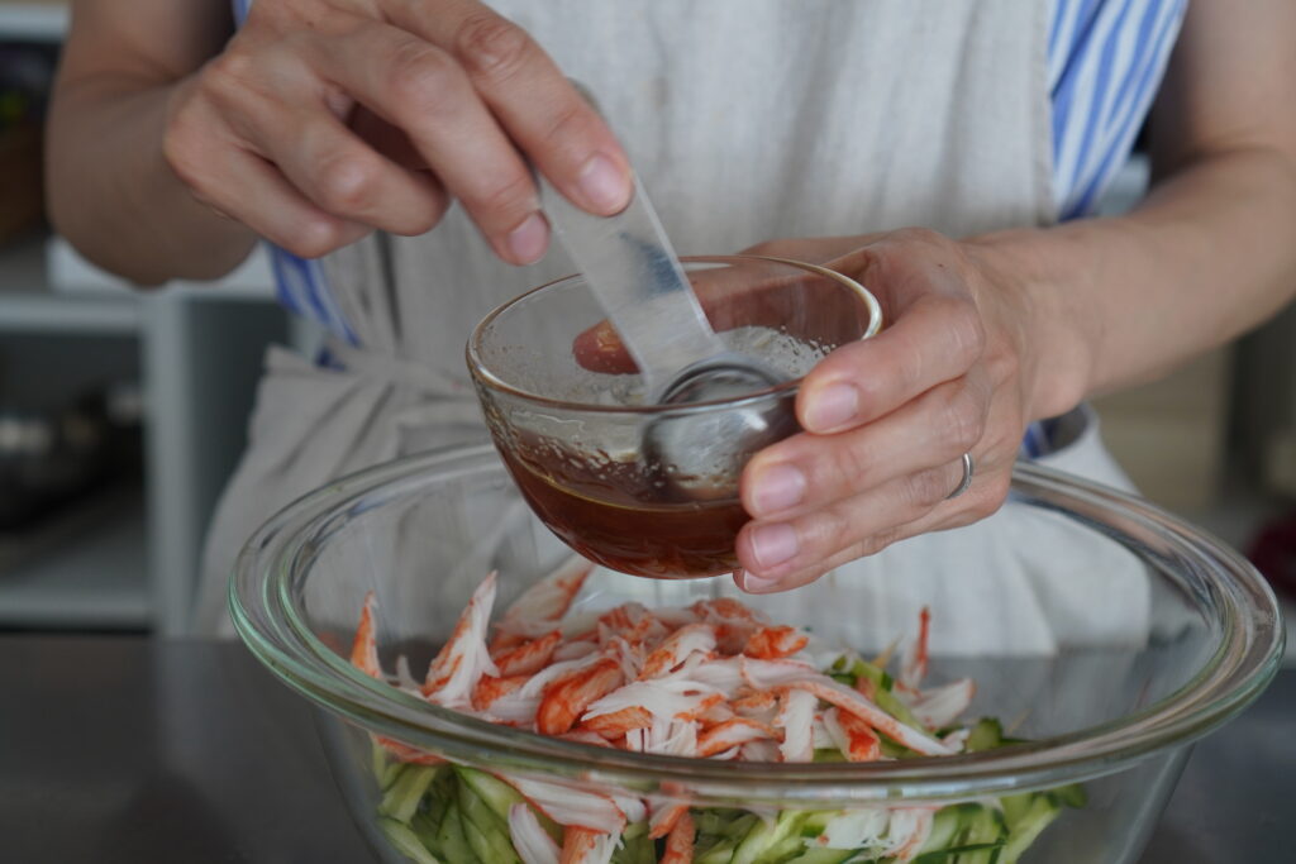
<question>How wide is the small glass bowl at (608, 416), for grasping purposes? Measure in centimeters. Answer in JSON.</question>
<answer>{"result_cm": 10.1}</answer>
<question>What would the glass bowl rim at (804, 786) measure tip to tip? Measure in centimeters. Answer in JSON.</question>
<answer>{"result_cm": 24.2}</answer>
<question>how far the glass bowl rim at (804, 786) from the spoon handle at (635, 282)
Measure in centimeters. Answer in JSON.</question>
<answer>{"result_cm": 13.8}</answer>
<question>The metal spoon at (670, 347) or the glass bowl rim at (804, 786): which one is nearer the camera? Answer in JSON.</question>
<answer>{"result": "glass bowl rim"}</answer>
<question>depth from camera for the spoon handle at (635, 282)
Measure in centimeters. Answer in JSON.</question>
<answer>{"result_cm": 54.4}</answer>
